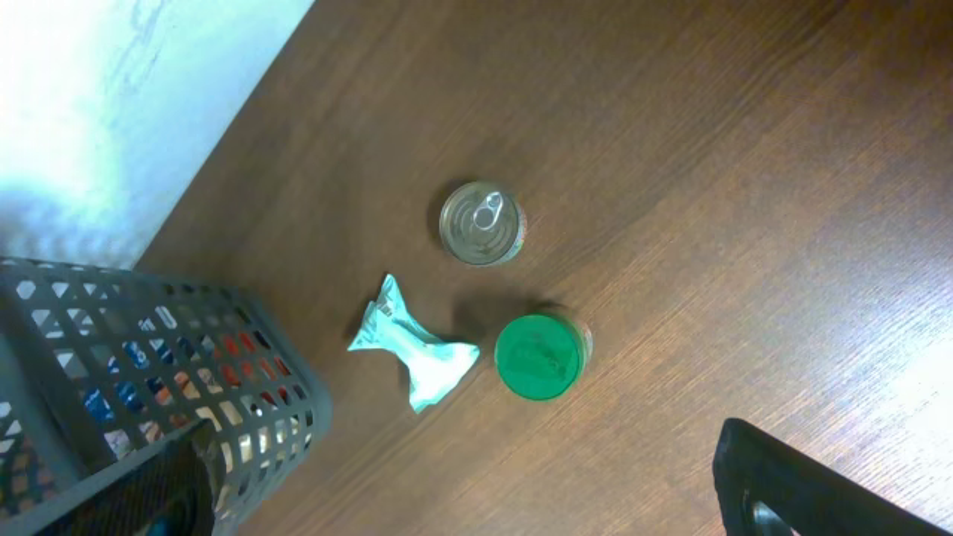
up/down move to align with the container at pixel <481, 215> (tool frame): Down 0.067 m
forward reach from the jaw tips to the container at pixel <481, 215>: 0.342 m
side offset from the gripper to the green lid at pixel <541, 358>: Right 0.051 m
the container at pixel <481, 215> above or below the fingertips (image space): Above
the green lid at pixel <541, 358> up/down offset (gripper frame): Down 0.143 m
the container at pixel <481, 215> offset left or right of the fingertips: Right 0.006 m
